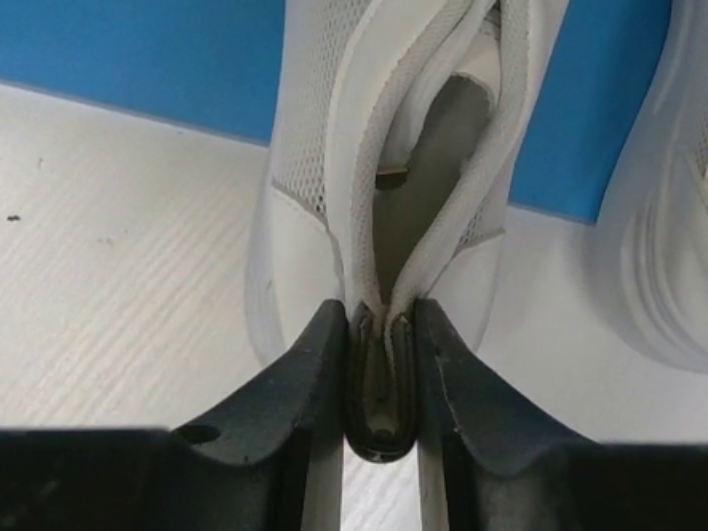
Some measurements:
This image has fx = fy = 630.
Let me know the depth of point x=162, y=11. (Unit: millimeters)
195 millimeters

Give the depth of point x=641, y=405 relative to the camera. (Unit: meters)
0.225 meters

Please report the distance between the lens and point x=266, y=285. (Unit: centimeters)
15.2 centimeters

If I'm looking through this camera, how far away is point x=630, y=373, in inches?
8.8 inches

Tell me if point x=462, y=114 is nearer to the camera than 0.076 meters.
nope

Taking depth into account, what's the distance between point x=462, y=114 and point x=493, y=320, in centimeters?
9.4 centimeters

